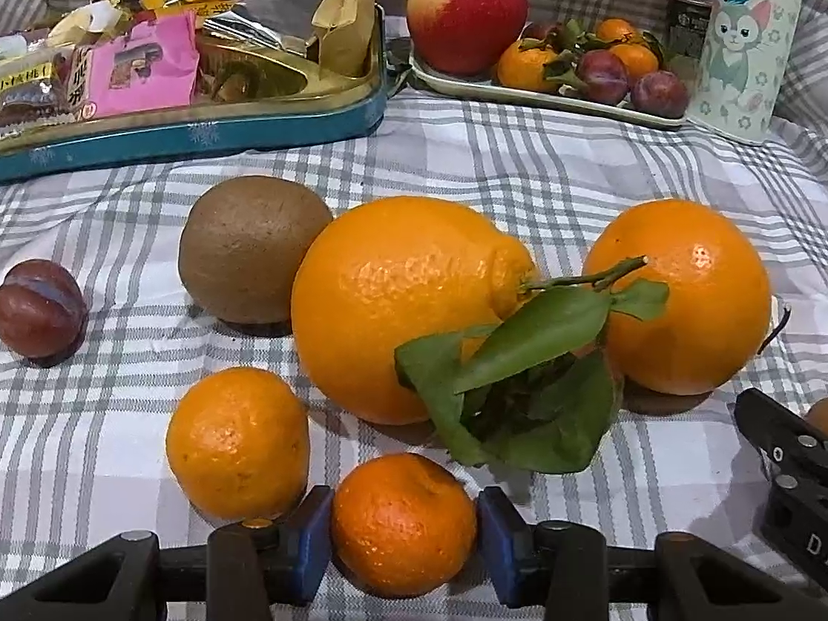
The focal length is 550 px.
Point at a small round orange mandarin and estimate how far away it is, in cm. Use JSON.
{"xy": [403, 524], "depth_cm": 12.7}
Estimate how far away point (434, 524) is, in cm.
12.9
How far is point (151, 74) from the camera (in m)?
0.244
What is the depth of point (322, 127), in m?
0.255
